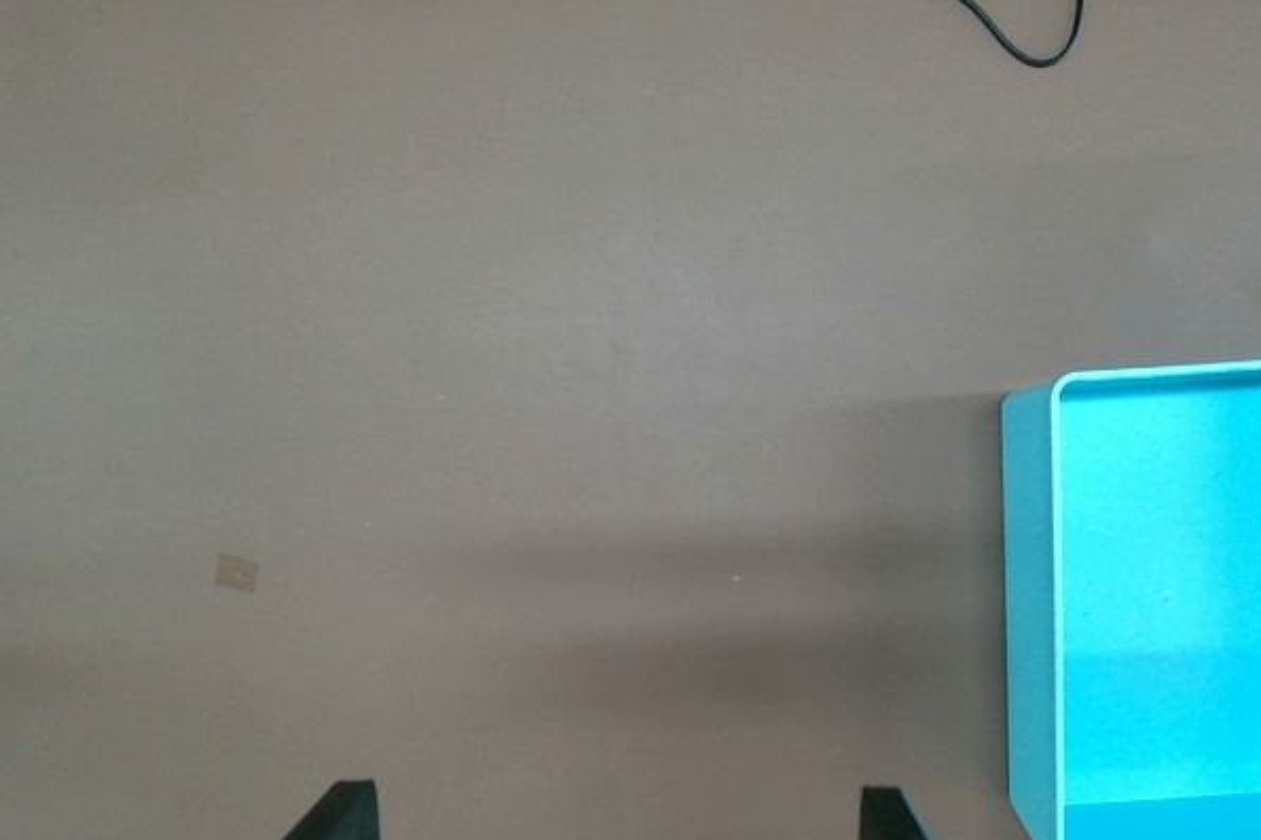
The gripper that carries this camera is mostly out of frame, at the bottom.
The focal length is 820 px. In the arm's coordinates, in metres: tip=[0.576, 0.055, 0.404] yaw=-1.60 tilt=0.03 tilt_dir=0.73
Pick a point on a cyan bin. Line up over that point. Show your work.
Cyan bin: pixel (1025, 612)
Where the gripper would land: (675, 542)
Gap right in the image ≈ 0.229 m
Gap up in the image ≈ -0.045 m
Image right, in the arm's axes = (cos(yaw), sin(yaw)) = (cos(-1.60), sin(-1.60)) = (-0.029, -1.000)
Image up, in the arm's axes = (-sin(yaw), cos(yaw)) = (1.000, -0.029)
Move = gap right × image right + gap up × image up = 0.229 × (-0.029, -1.000) + (-0.045) × (1.000, -0.029) = (-0.052, -0.228) m
New position = tip + move = (0.576, 0.055) + (-0.052, -0.228) = (0.524, -0.173) m
Distance to move = √((-0.052)² + (-0.228)²) = 0.234 m
Lined up already (within 0.02 m)? 0.234 ≥ 0.02, so no
